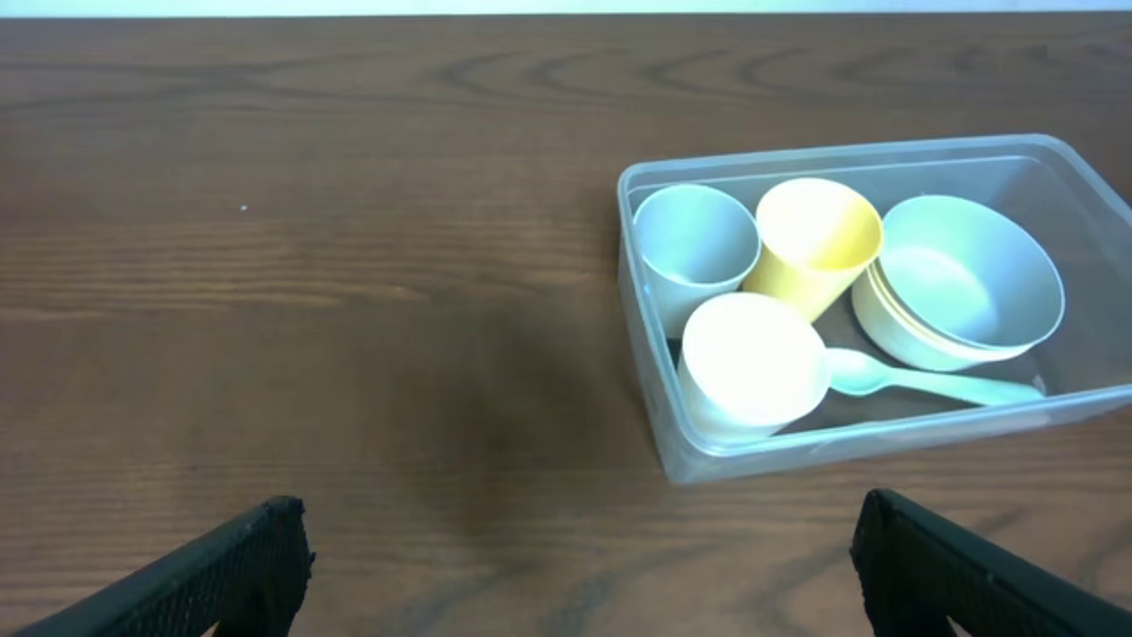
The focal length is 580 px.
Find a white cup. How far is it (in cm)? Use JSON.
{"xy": [752, 374], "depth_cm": 29.3}
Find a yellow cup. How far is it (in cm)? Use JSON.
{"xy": [819, 222], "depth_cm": 37.4}
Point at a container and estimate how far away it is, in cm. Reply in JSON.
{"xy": [1019, 174], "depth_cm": 39.5}
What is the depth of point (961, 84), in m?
0.575
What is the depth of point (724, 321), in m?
0.309
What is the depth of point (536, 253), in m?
0.437
